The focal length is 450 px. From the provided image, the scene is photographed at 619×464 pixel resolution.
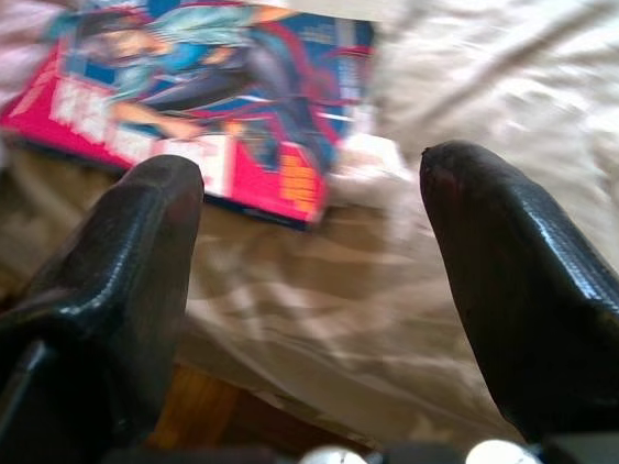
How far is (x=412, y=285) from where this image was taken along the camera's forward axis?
245mm

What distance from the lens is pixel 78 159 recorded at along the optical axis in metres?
0.27

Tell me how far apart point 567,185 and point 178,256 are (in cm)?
25.8

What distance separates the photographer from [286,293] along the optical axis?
257mm

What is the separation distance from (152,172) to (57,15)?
297mm

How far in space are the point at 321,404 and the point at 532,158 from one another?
0.20 meters

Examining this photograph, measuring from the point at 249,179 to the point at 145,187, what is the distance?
184 mm

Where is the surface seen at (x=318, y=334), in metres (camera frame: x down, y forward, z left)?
(0.058, 0.254, -0.005)

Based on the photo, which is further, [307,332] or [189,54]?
[189,54]

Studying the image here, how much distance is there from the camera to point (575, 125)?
279mm

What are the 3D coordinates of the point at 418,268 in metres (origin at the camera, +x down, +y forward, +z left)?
(0.020, 0.246, -0.060)

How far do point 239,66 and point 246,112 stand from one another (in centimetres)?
3.9

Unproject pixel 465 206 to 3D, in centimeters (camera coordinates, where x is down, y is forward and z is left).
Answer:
(-0.5, 7.8, -2.8)

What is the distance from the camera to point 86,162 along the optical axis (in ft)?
0.88

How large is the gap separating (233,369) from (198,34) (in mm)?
227

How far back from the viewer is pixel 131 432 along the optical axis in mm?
68

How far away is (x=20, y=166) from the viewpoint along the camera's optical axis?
28.0 centimetres

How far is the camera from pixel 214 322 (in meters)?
0.27

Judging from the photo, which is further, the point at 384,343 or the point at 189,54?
the point at 189,54

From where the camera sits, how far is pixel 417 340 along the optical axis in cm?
24.5
